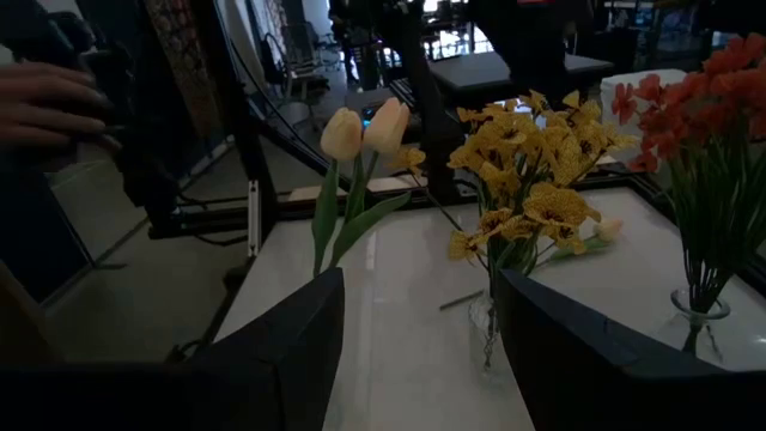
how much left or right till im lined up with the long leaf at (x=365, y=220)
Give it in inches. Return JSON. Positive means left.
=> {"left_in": 1.1}
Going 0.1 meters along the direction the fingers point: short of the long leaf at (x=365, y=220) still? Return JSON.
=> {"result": true}
